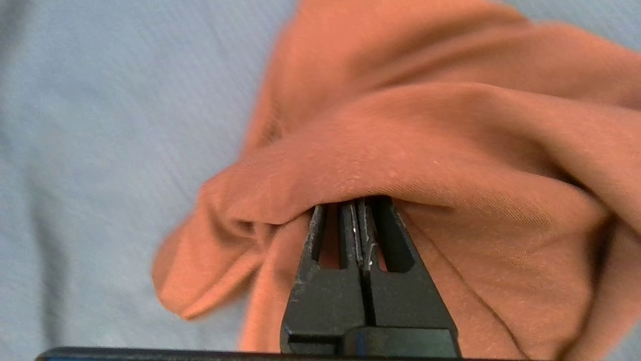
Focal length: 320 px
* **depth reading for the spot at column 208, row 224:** 171 mm.
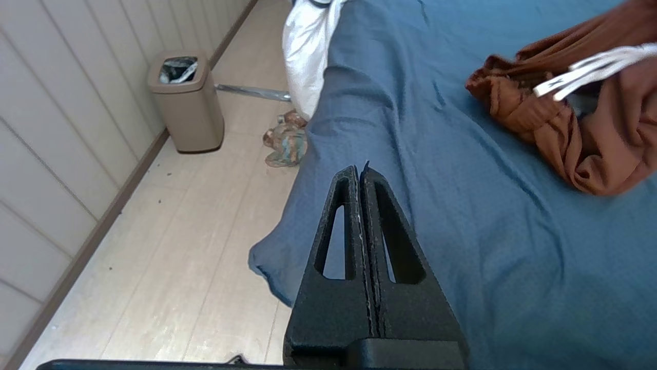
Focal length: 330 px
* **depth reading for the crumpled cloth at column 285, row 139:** 1174 mm.
